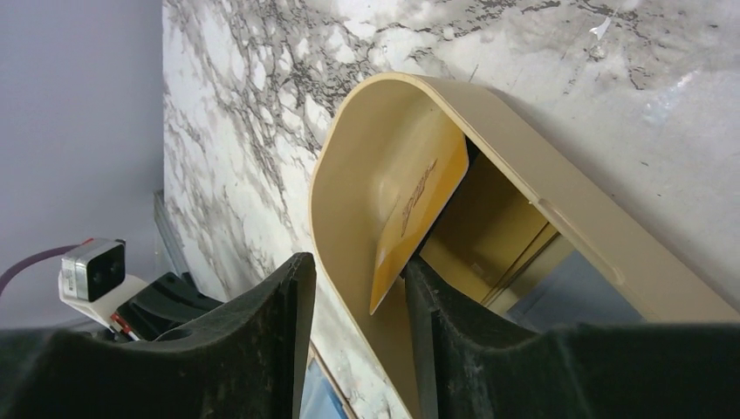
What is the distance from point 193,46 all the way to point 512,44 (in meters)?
0.38

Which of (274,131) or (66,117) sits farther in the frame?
(66,117)

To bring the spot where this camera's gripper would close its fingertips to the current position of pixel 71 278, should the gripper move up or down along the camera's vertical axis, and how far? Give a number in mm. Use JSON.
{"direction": "down", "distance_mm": 36}

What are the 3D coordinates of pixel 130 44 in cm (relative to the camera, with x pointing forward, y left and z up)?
(52.8, 34.1, 23.5)

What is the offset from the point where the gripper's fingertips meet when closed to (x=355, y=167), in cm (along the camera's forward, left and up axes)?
(2.9, 0.3, 4.0)

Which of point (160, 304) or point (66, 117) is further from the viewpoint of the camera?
point (66, 117)

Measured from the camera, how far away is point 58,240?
0.64 metres

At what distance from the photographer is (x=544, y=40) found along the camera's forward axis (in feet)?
0.42

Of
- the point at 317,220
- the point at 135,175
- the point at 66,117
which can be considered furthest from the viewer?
the point at 135,175

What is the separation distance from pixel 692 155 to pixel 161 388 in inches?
5.27

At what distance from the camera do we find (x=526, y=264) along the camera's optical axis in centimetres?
13.4

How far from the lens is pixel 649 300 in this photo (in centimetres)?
8.1

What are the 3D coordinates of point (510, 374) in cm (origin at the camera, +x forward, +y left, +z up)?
(4.6, -1.7, -2.0)

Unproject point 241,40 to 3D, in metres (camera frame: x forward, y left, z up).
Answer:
(0.310, 0.108, 0.141)

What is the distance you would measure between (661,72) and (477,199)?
0.07 meters

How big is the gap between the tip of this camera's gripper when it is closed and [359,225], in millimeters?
45

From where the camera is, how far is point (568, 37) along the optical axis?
0.12 m

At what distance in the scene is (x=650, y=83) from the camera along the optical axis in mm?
108

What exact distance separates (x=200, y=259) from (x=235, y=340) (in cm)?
50.4

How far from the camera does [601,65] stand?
0.382ft

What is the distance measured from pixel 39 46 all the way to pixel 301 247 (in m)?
0.48

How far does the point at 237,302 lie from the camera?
9.5cm

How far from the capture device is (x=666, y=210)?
109 mm

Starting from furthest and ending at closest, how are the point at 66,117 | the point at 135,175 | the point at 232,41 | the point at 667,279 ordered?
the point at 135,175 > the point at 66,117 > the point at 232,41 > the point at 667,279

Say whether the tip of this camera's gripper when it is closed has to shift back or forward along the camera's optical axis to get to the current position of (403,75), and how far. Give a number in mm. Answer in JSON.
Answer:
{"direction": "back", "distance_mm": 29}

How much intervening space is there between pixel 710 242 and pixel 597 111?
4.9 cm

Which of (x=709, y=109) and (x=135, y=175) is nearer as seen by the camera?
(x=709, y=109)
